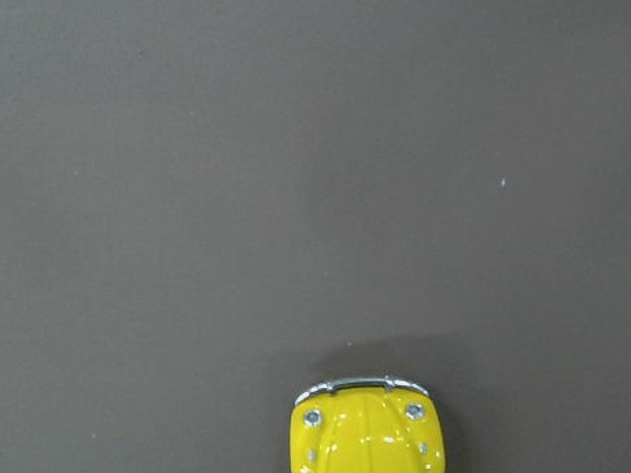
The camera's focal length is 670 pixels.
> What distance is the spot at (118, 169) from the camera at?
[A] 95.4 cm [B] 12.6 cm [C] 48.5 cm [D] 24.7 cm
[D] 24.7 cm
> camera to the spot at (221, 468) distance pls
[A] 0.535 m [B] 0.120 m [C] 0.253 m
[C] 0.253 m
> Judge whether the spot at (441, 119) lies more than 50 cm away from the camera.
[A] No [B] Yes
[A] No
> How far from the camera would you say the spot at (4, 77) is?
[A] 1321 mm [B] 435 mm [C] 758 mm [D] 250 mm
[D] 250 mm
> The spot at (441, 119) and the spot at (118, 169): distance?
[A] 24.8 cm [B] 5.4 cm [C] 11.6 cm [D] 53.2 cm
[C] 11.6 cm
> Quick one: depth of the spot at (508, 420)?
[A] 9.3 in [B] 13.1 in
[A] 9.3 in
